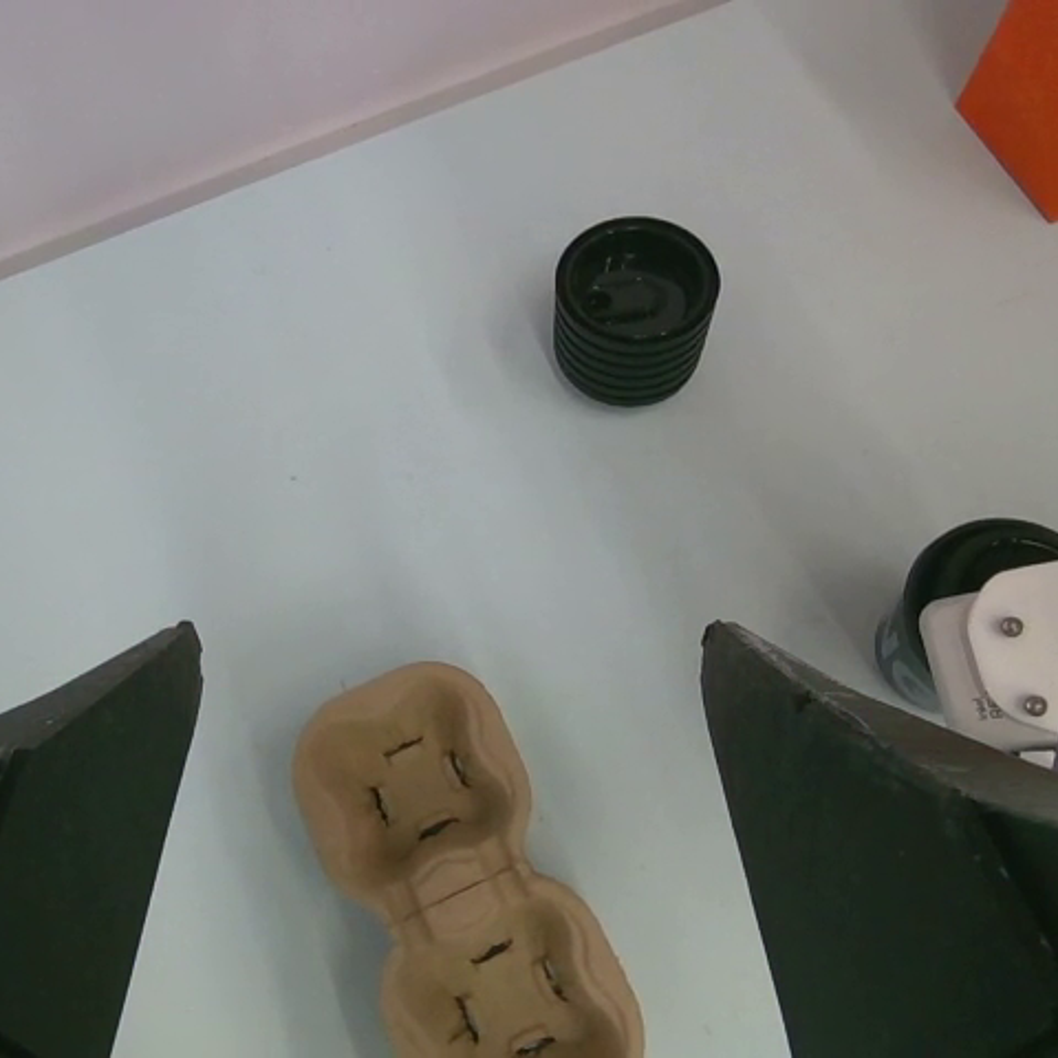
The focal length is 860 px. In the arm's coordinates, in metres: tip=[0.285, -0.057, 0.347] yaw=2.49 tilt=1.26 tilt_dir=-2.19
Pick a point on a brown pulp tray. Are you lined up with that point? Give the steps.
Brown pulp tray: at (450, 882)
Going straight down, the gripper lands at: (527, 791)
Offset right in the image ≈ -0.035 m
Offset up in the image ≈ -0.039 m
Image right, in the arm's axes = (cos(yaw), sin(yaw)) = (cos(2.49), sin(2.49)) = (-0.795, 0.606)
Image up, in the arm's axes = (-sin(yaw), cos(yaw)) = (-0.606, -0.795)
Move = offset right × image right + offset up × image up = -0.035 × (-0.795, 0.606) + (-0.039) × (-0.606, -0.795) = (0.051, 0.010) m
Target = tip + move = (0.285, -0.057) + (0.051, 0.010) = (0.336, -0.047) m
Distance to move = √(0.051² + 0.010²) = 0.052 m
Lined up (within 0.02 m)? 0.052 ≥ 0.02, so no
